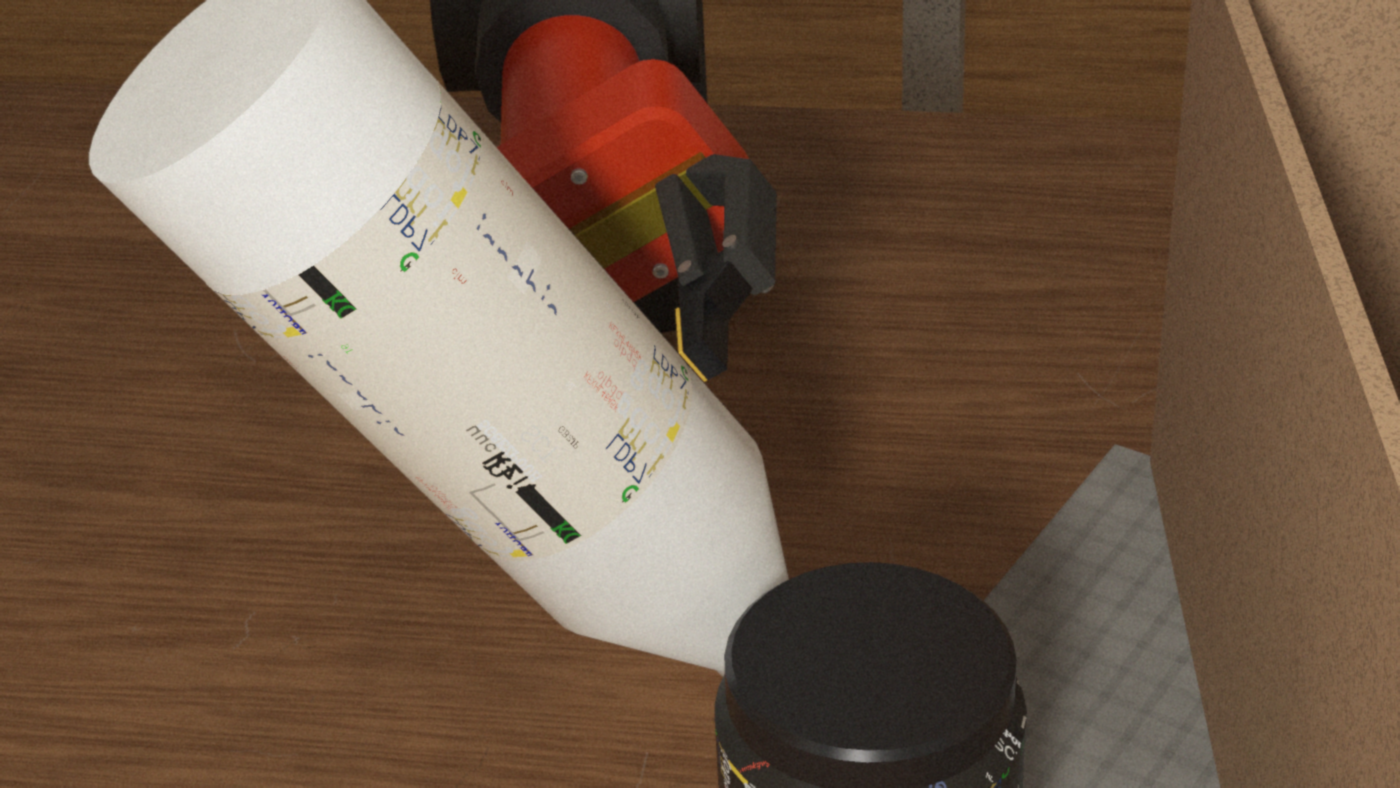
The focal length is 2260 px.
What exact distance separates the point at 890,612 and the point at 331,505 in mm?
329

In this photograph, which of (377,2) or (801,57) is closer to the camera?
(801,57)

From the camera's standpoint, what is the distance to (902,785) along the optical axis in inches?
22.09

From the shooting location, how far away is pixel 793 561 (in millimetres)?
826

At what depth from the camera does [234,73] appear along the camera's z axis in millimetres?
526

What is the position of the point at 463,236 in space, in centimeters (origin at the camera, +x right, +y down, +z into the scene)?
(-5.7, -3.8, 54.5)

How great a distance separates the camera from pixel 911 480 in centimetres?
86.1

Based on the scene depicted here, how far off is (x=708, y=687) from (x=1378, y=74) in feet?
1.004

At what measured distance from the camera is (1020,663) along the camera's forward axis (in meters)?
0.776

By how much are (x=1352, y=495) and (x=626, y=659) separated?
314 millimetres

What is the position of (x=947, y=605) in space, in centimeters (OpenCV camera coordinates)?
(6.6, 5.6, 59.8)

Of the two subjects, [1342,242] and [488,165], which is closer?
[488,165]

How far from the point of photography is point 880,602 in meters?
0.600

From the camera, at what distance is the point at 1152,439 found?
856mm

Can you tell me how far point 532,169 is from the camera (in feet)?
2.231

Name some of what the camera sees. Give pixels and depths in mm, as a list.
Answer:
- bottle (446, 316): 547 mm

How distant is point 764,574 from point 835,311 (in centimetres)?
33.7

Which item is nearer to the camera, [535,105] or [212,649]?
[535,105]
